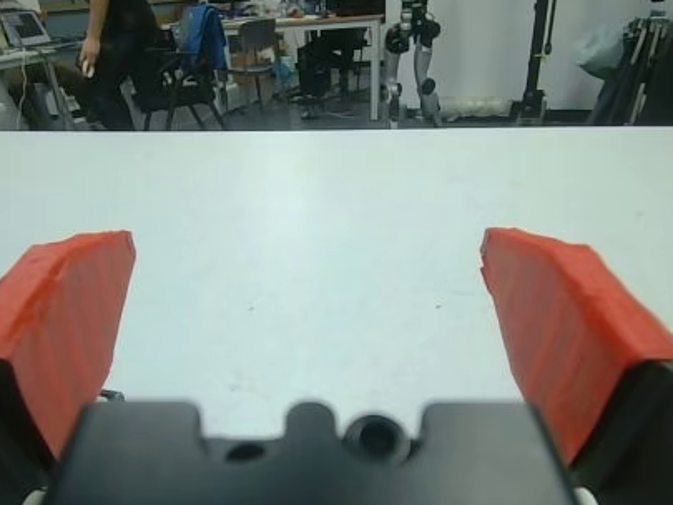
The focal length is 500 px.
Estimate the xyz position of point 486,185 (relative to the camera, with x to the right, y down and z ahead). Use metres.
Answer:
(0.142, -0.063, 0.490)

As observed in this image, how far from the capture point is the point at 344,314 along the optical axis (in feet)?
0.944

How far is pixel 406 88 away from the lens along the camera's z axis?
2876 millimetres

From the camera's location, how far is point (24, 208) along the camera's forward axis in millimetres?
495

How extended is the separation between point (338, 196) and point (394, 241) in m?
0.116

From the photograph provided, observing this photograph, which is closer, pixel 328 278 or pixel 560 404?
pixel 560 404

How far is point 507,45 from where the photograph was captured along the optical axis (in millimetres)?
3038

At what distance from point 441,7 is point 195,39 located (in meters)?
1.446

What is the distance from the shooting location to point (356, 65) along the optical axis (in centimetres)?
350.4

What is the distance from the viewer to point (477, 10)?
3.012m

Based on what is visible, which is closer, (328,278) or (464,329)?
(464,329)

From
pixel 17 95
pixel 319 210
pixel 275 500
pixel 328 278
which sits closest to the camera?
pixel 275 500

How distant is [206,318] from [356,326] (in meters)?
0.089

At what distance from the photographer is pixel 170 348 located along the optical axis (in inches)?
10.33

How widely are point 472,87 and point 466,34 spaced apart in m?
0.301

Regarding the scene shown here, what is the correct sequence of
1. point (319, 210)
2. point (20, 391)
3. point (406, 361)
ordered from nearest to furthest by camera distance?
point (20, 391) → point (406, 361) → point (319, 210)

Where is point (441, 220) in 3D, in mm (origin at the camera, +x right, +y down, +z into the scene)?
(86, -26, 419)

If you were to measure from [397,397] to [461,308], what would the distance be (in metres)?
0.088

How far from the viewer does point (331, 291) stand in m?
0.315

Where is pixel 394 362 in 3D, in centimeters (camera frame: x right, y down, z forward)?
(2.9, 5.5, 24.4)

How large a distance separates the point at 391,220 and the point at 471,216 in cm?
6.5

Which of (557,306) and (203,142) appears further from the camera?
(203,142)

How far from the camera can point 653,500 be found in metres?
0.072
